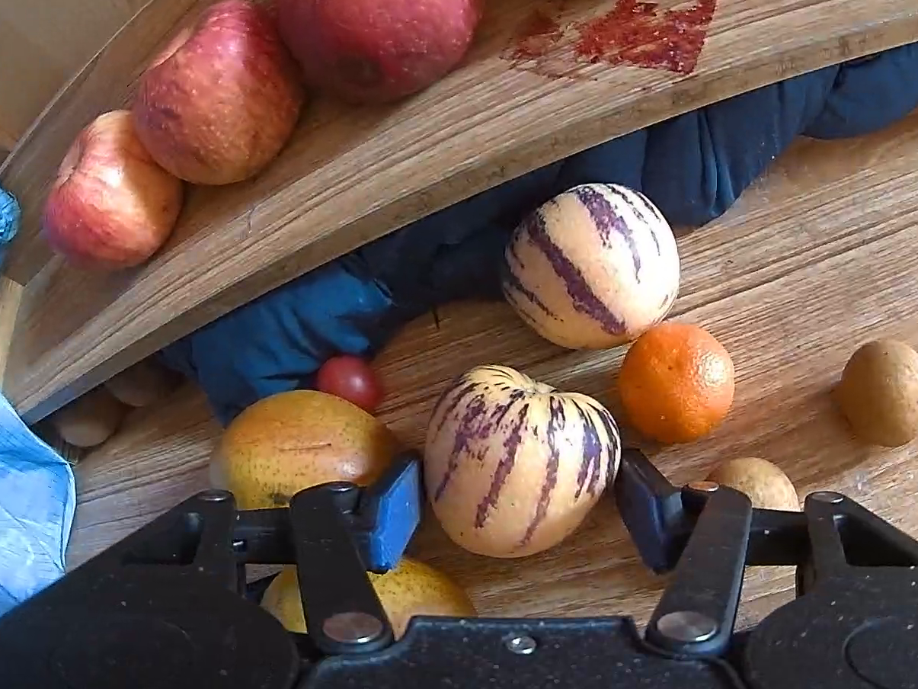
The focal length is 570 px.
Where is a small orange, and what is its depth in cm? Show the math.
Pixel: (676, 373)
Endpoints: (634, 425), (718, 341)
Apparent size = sqrt((718 - 634)^2 + (425 - 341)^2) = 119 px
True size: about 3.3 cm
Distance = focal length * true size / apparent size = 570 * 3.3 / 119 = 15.8 cm
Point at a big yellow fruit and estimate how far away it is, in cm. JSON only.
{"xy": [292, 441], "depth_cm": 15.7}
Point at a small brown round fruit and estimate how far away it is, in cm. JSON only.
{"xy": [884, 397], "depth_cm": 12.5}
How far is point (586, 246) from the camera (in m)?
0.15
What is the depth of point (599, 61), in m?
0.14
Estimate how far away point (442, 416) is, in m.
0.13
